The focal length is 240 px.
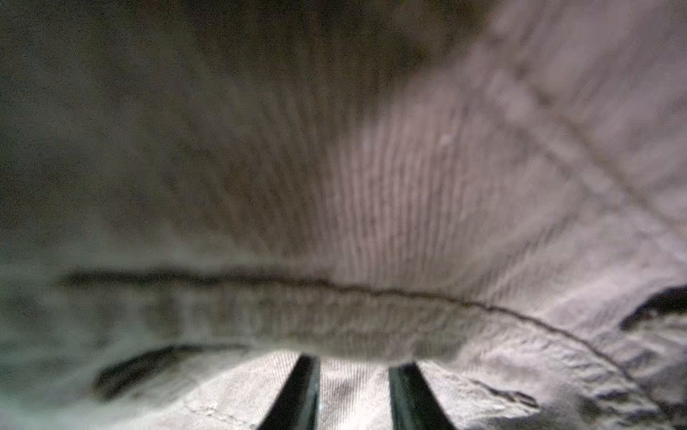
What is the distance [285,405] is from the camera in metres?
0.061

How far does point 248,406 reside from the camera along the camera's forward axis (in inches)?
5.09

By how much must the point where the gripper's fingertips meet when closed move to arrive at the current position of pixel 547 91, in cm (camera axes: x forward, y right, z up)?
(-4.8, 3.8, 7.2)

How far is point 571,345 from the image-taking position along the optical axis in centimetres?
8.8

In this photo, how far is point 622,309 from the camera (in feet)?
0.252

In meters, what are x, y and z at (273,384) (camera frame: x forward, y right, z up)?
(0.113, -0.038, -0.076)

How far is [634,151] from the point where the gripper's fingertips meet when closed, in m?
0.096

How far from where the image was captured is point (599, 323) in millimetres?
83

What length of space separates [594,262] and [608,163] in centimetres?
3.1

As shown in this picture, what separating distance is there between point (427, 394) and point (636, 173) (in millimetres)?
69

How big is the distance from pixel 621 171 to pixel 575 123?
0.63 inches

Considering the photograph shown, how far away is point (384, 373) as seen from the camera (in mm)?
110

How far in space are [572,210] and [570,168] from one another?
0.46 inches

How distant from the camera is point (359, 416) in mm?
136

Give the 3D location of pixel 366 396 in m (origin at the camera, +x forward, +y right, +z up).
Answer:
(0.122, 0.007, -0.087)

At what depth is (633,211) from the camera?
0.056 m

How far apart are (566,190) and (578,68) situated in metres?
0.024

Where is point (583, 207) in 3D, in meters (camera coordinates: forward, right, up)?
(0.057, 0.055, 0.001)

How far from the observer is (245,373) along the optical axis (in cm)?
11.0

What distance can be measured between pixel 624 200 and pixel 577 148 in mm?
18
